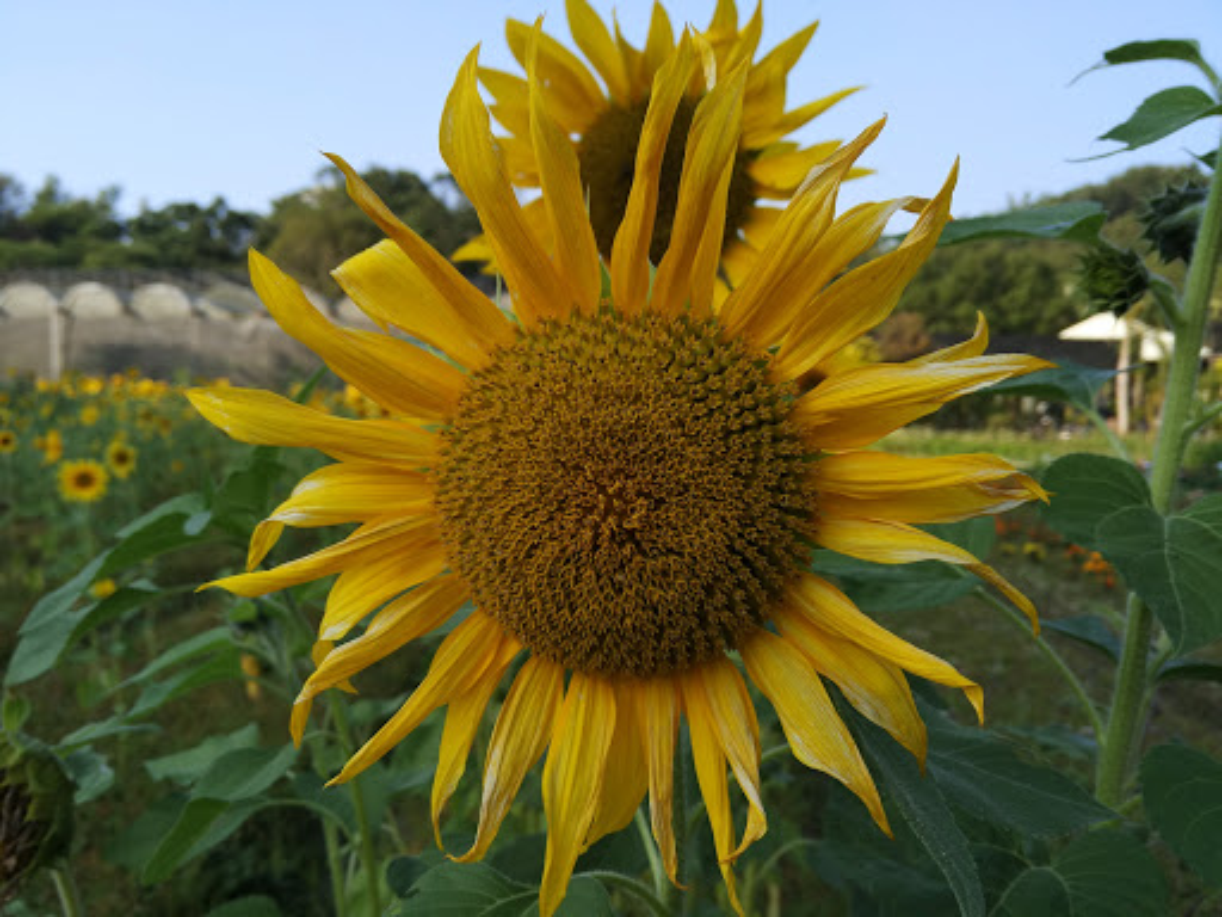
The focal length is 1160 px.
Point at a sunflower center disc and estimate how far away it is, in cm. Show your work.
Pixel: (624, 493)
Edge pixels: (447, 435), (805, 550)
Span in the image = √((805 - 447)² + (550 - 435)²) = 376 px
True span ≈ 11.4 cm
Distance from the camera = focal length · true span / span in the image = 1160 · 11.4 / 376 = 35.2 cm
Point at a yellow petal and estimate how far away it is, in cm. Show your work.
Pixel: (647, 182)
Edge pixels: (621, 311), (686, 32)
Span in the image = √((686 - 621)² + (311 - 32)²) = 286 px
True span ≈ 8.7 cm
Distance from the camera = focal length · true span / span in the image = 1160 · 8.7 / 286 = 35.3 cm
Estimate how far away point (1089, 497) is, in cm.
41.9
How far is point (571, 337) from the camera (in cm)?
36.7
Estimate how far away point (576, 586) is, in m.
0.356
